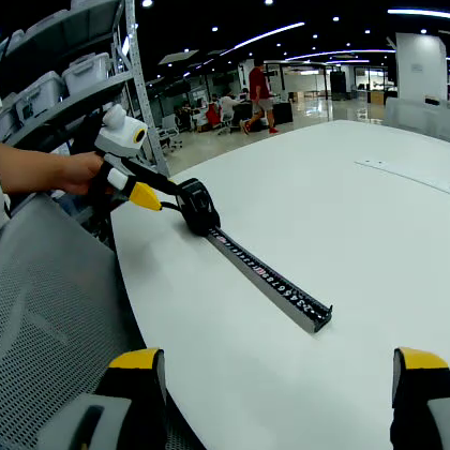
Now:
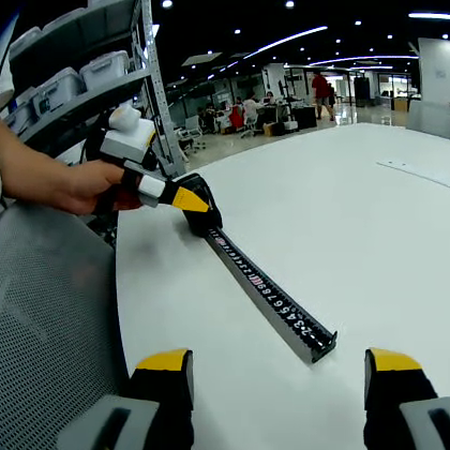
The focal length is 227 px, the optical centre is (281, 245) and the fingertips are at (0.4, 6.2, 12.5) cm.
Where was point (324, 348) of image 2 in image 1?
[322, 320]
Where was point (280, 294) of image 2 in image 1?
[281, 280]
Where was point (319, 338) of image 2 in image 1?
[318, 312]
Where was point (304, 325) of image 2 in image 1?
[304, 303]
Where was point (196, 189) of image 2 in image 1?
[196, 193]
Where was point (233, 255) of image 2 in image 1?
[235, 251]
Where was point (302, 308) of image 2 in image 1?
[302, 290]
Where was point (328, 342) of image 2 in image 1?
[325, 315]
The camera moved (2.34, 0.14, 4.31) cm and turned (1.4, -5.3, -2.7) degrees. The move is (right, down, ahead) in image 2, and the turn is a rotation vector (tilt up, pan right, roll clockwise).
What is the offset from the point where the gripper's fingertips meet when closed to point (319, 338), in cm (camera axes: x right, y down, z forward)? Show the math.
Match in image 1: (318, 312)
Lens distortion: small
With the camera's turn undone = (318, 312) rotated by (-1.4, 5.3, 2.7) degrees = (337, 322)
Shift in x = 337 - 319 = 18 px
Pixels from centre = 337 - 281 = 56 px
Depth = (focal length × move right - pixels from centre × move ahead) / shift = (227 × 2.34 - 56 × 4.31) / 18 = (531.18 - 241.36) / 18 = 289.82 / 18 = 16.1 cm
Right of the camera ≈ 2.9 cm
Down from the camera ≈ 7.1 cm
Offset = (right, down, depth) - fingertips = (2.9, 7.1, 16.1) - (0.4, 6.2, 12.5) = (2.5, 0.9, 3.6) cm
Between the fingers? no
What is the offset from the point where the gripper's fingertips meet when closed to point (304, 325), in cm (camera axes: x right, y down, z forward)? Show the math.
Match in image 1: (304, 303)
Lens distortion: small
With the camera's turn undone = (304, 303) rotated by (-1.4, 5.3, 2.7) degrees = (323, 311)
Shift in x = 323 - 304 = 19 px
Pixels from centre = 323 - 281 = 42 px
Depth = (focal length × move right - pixels from centre × move ahead) / shift = (227 × 2.34 - 42 × 4.31) / 19 = (531.18 - 181.02) / 19 = 350.16 / 19 = 18.4 cm
Right of the camera ≈ 2.0 cm
Down from the camera ≈ 6.8 cm
Offset = (right, down, depth) - fingertips = (2.0, 6.8, 18.4) - (0.4, 6.2, 12.5) = (1.6, 0.6, 5.9) cm
Between the fingers? no
